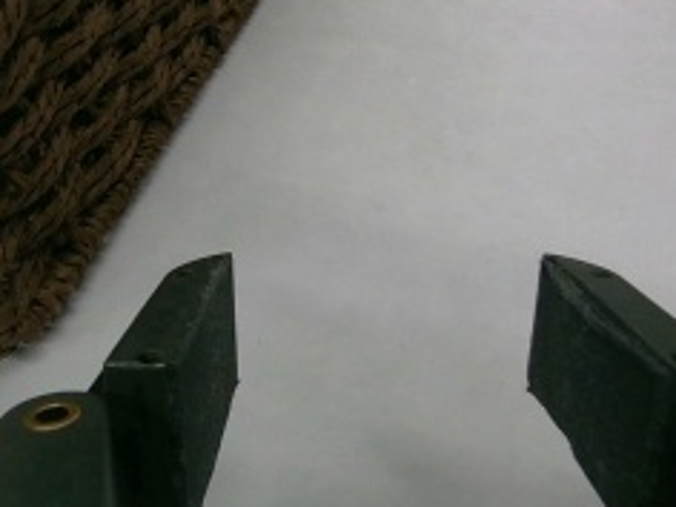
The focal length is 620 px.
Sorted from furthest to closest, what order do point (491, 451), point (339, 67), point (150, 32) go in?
point (339, 67) > point (150, 32) > point (491, 451)

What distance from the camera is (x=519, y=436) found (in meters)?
0.132

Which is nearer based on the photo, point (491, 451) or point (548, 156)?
point (491, 451)

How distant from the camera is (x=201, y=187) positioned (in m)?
0.177

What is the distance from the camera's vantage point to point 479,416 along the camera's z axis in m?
0.134

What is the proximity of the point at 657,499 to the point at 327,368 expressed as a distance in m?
0.080

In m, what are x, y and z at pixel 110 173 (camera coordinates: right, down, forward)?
(-0.057, -0.020, 0.156)

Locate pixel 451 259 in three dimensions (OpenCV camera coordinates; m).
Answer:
(0.030, 0.002, 0.163)

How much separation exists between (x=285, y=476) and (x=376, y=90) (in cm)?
13.5

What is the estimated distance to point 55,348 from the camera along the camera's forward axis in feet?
0.460

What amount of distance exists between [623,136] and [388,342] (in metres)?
0.114

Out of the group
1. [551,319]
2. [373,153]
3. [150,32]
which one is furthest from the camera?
[373,153]

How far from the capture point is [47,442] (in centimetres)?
6.2

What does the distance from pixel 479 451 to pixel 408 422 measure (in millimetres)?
16

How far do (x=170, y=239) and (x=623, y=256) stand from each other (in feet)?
0.395

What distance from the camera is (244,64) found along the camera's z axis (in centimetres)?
21.8

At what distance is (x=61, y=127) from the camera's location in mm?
135

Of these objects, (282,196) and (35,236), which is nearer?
(35,236)

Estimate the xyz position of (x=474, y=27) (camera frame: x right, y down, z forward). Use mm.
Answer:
(52, -87, 241)

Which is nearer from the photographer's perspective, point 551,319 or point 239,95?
point 551,319

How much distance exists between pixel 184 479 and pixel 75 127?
99 millimetres

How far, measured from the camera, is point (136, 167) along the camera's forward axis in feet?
0.544

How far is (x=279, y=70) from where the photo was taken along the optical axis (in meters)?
0.217
